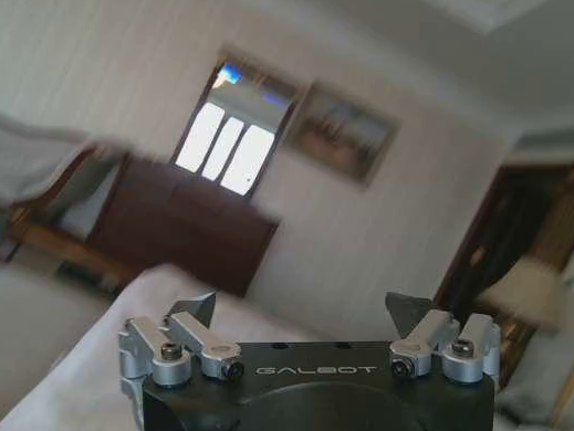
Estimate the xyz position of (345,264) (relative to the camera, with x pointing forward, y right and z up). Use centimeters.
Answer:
(371.5, 49.4, -41.3)

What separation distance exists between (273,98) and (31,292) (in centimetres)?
248.6

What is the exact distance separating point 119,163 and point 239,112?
99.1cm

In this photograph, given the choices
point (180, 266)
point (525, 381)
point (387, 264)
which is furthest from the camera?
point (387, 264)

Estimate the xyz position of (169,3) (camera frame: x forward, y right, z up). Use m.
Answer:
(3.308, -0.910, 1.646)

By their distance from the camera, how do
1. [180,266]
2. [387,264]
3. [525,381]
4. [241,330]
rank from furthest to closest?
1. [387,264]
2. [180,266]
3. [525,381]
4. [241,330]

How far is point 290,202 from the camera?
3601mm

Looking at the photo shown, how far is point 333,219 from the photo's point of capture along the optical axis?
12.007ft

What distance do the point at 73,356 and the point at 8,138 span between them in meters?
2.95

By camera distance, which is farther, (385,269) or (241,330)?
(385,269)

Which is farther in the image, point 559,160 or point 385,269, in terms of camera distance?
point 385,269

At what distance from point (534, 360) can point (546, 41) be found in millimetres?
1843

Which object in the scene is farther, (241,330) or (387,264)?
(387,264)

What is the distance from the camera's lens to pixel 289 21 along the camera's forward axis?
135.10 inches

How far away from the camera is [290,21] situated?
3.43 m

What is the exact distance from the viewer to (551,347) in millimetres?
2476

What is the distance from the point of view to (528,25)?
2432 millimetres

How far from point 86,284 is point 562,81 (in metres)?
3.35

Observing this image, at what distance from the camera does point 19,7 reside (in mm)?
3172

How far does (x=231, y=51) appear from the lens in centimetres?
338.2

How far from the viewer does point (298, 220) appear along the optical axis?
3.63 metres

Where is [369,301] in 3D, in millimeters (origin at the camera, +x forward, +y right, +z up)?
(3774, 710, -733)

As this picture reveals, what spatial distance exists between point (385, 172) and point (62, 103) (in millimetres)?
2634
